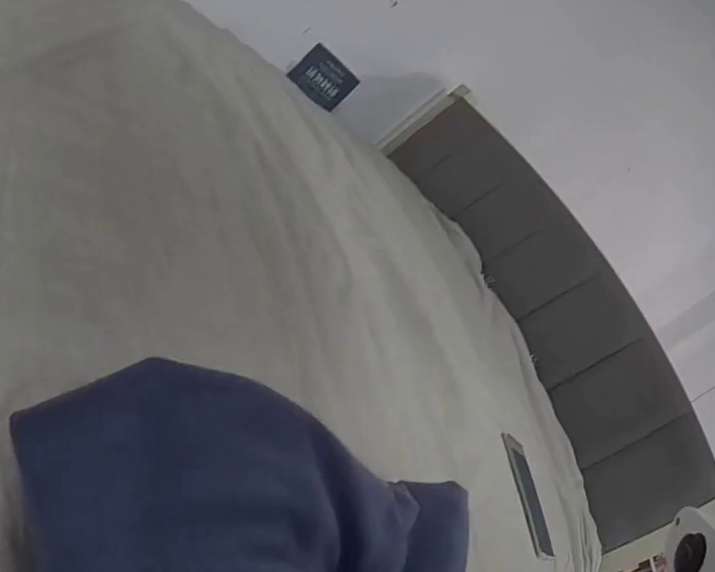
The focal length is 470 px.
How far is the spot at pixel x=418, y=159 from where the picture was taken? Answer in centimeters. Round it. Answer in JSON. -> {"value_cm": 130}
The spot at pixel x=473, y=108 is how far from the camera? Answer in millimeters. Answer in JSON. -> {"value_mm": 1291}
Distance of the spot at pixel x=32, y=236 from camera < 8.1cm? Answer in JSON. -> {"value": false}
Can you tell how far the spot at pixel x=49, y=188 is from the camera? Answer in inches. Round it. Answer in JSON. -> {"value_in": 6}
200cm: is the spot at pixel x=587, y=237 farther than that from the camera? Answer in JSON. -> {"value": false}
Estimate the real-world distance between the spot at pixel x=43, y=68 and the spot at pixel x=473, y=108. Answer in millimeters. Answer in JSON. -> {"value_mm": 1243}
